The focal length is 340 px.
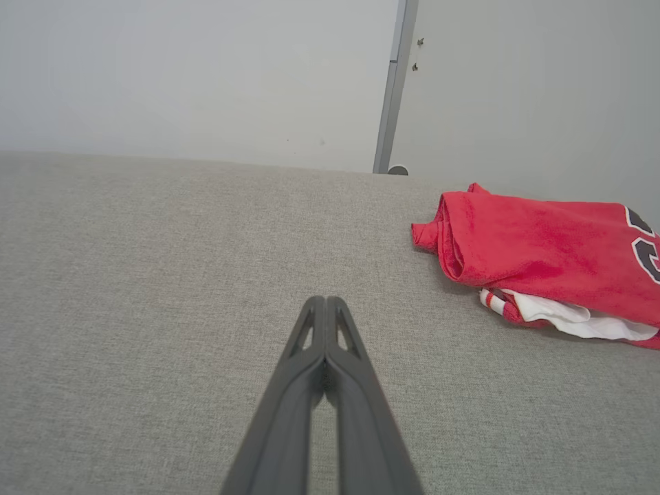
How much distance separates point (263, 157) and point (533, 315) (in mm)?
536

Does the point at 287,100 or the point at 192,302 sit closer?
the point at 192,302

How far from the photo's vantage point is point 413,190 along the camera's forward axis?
39.1cm

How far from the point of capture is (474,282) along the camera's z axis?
249 millimetres

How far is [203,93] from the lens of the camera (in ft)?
1.89

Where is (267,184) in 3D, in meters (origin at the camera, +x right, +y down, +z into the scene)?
(-0.069, -0.068, 0.368)

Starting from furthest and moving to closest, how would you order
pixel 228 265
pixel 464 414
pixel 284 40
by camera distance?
1. pixel 284 40
2. pixel 228 265
3. pixel 464 414

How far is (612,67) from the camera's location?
1.993 feet

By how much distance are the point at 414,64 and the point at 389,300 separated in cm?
54.2

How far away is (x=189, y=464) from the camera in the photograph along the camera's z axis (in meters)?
0.16

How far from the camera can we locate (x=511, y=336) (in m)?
0.23

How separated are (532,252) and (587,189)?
66.4 centimetres

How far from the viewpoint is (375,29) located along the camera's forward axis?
1.703 ft

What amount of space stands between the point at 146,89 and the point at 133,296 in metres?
0.50

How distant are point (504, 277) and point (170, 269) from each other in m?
0.25

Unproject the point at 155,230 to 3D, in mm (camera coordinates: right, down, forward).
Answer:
(-147, -14, 280)

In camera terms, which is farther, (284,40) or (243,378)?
(284,40)

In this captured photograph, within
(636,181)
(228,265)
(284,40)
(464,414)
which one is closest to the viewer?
(464,414)

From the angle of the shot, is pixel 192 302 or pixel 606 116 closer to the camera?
pixel 192 302

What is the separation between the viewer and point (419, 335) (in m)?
0.23

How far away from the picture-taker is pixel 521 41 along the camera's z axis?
23.41 inches

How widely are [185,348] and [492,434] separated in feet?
0.59

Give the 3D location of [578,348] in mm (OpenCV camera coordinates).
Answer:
(168, 69, 229)
